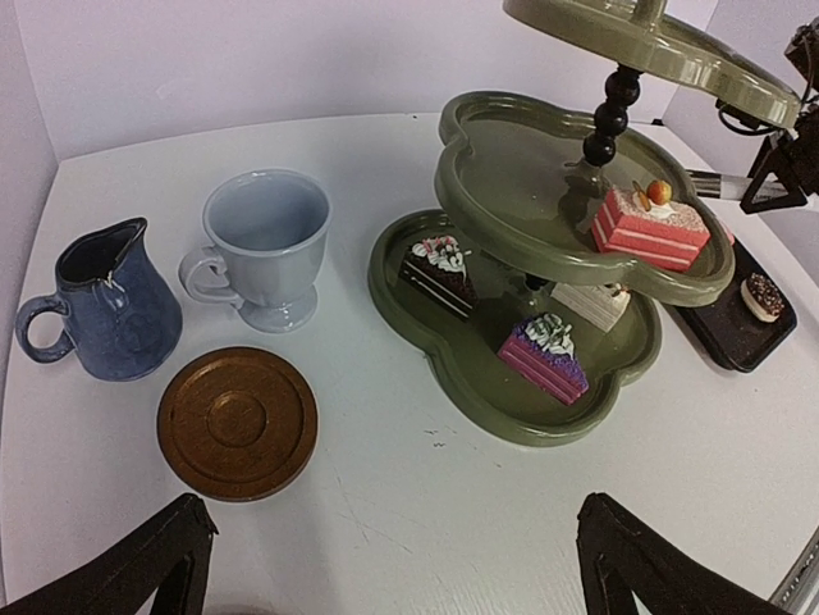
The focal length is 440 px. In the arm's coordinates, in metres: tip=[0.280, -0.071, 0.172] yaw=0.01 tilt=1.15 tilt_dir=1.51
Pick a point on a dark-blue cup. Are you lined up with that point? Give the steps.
Dark-blue cup: pixel (120, 313)
Spot straight below the gripper: (350, 575)
Error right in the image ~ -0.166 m
Error up in the image ~ 0.134 m
Image right, in the arm's axes = (cos(yaw), sin(yaw)) = (cos(0.01), sin(0.01)) = (1.000, 0.010)
Image up, in the arm's axes = (-sin(yaw), cos(yaw)) = (-0.010, 1.000)
Move = error right * image right + error up * image up = -0.166 * (1.000, 0.010) + 0.134 * (-0.010, 1.000) = (-0.167, 0.132) m
New position = tip + move = (0.280, -0.071) + (-0.167, 0.132) = (0.113, 0.061) m
Distance to move = sqrt((-0.167)**2 + 0.132**2) = 0.213 m
Lined up (within 0.02 m)? 0.213 >= 0.02, so no
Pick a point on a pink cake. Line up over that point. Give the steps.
Pink cake: pixel (667, 236)
Spot straight below the gripper: (350, 575)
Error right in the image ~ 0.149 m
Error up in the image ~ 0.139 m
Image right, in the arm's axes = (cos(yaw), sin(yaw)) = (cos(0.01), sin(0.01)) = (1.000, 0.010)
Image up, in the arm's axes = (-sin(yaw), cos(yaw)) = (-0.010, 1.000)
Move = error right * image right + error up * image up = 0.149 * (1.000, 0.010) + 0.139 * (-0.010, 1.000) = (0.148, 0.140) m
New position = tip + move = (0.280, -0.071) + (0.148, 0.140) = (0.428, 0.069) m
Distance to move = sqrt(0.148**2 + 0.140**2) = 0.204 m
Lined up before moving (within 0.02 m)? 0.204 >= 0.02, so no
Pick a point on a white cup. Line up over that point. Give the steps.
White cup: pixel (265, 218)
Spot straight below the gripper: (350, 575)
Error right in the image ~ -0.083 m
Error up in the image ~ 0.230 m
Image right, in the arm's axes = (cos(yaw), sin(yaw)) = (cos(0.01), sin(0.01)) = (1.000, 0.010)
Image up, in the arm's axes = (-sin(yaw), cos(yaw)) = (-0.010, 1.000)
Move = error right * image right + error up * image up = -0.083 * (1.000, 0.010) + 0.230 * (-0.010, 1.000) = (-0.085, 0.229) m
New position = tip + move = (0.280, -0.071) + (-0.085, 0.229) = (0.195, 0.158) m
Distance to move = sqrt((-0.085)**2 + 0.229**2) = 0.244 m
Lined up before moving (within 0.02 m)? 0.244 >= 0.02, so no
